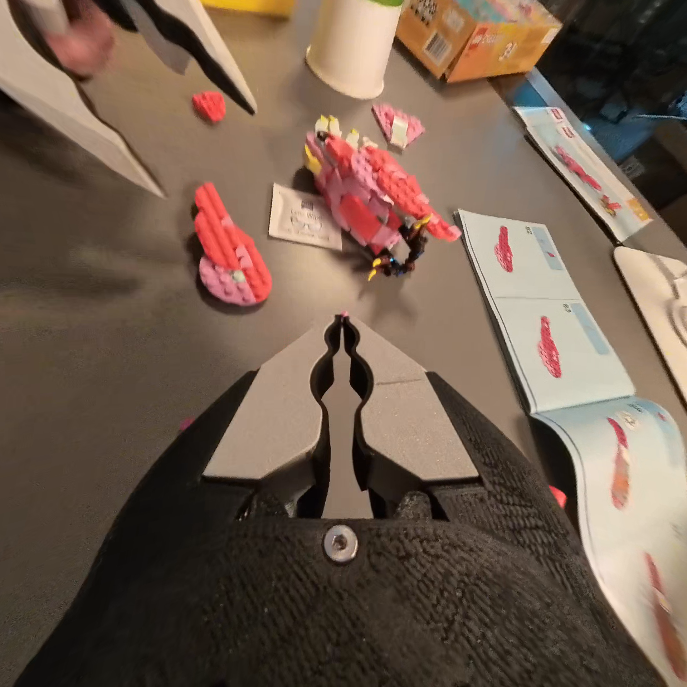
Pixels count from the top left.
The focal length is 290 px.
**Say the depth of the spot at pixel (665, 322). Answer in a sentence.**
The spot at pixel (665, 322) lies at roughly 32.0 cm from the camera.

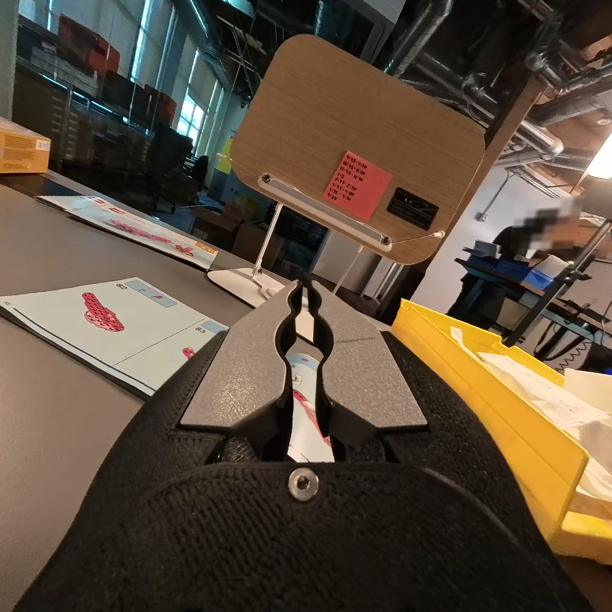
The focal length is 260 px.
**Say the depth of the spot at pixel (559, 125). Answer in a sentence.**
The spot at pixel (559, 125) lies at roughly 283.7 cm from the camera.

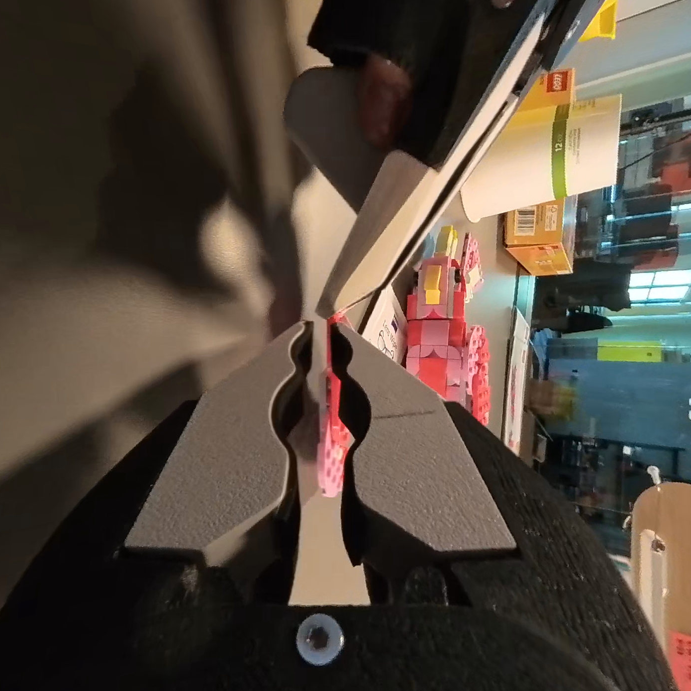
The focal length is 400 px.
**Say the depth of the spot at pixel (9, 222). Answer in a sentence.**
The spot at pixel (9, 222) lies at roughly 8.5 cm from the camera.

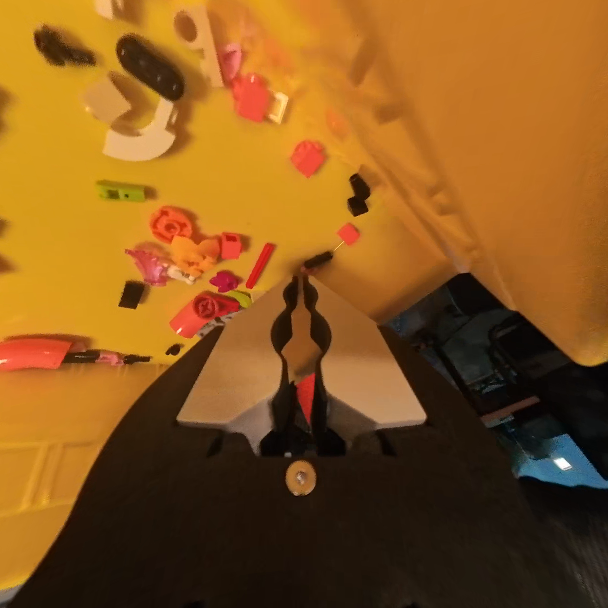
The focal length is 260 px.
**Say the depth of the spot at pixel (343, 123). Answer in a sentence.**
The spot at pixel (343, 123) lies at roughly 8.7 cm from the camera.

